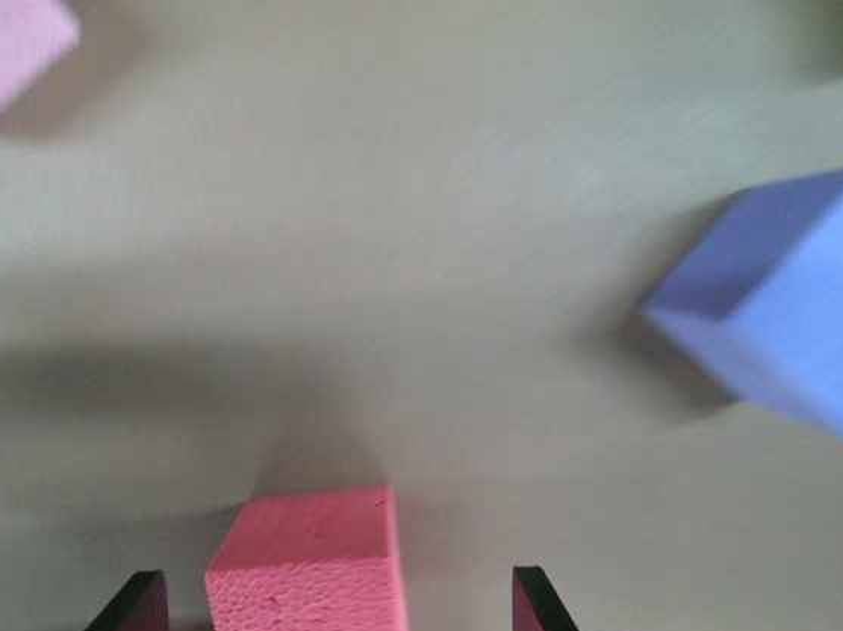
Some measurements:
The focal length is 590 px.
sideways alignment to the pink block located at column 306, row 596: 1.2 cm to the left
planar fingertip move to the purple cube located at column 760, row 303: 12.4 cm to the right and 7.7 cm up
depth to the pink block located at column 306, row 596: 18.7 cm
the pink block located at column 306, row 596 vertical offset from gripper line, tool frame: 1.7 cm down
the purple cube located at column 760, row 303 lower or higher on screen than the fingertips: higher
